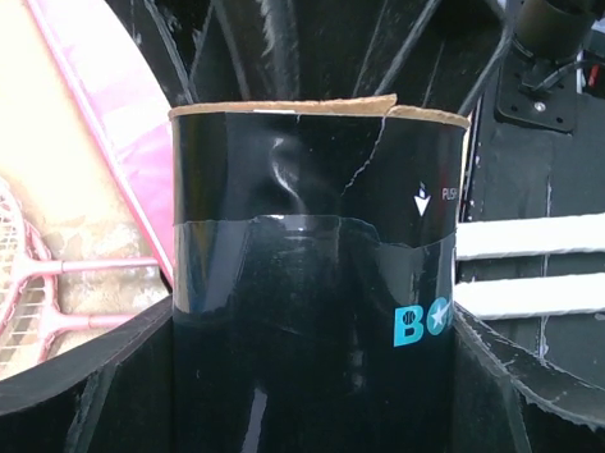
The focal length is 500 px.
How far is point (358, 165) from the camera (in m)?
0.089
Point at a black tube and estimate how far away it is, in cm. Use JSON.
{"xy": [315, 229], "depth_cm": 9.0}
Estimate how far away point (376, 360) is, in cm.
9.5
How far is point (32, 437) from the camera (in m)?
0.065
